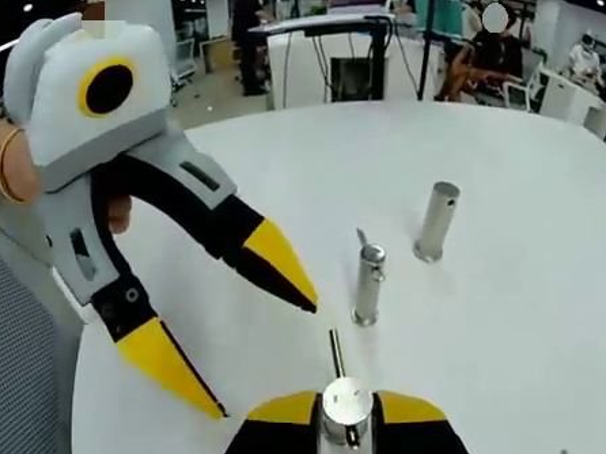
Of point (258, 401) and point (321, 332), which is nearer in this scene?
point (258, 401)

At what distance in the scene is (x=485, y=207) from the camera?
0.263 m

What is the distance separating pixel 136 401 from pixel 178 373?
113mm

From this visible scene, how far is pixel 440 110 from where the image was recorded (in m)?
0.484

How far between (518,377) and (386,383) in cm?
9.5

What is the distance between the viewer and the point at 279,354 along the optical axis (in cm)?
17.1

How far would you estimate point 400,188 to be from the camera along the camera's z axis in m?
0.292

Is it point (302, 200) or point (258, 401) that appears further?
point (302, 200)

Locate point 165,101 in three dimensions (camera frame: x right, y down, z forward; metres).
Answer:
(-0.070, -0.065, 0.124)

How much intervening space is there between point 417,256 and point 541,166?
1.076 feet

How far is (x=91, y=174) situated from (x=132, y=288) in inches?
2.46

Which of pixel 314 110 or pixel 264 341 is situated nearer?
pixel 264 341

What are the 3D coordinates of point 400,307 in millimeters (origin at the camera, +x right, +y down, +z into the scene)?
(68, 56, 187)

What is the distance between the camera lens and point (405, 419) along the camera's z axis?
0.070m

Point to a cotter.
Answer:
[339,345]

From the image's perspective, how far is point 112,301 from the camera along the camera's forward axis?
9.2 cm

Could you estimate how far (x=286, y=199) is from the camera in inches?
11.48

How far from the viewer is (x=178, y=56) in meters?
3.180
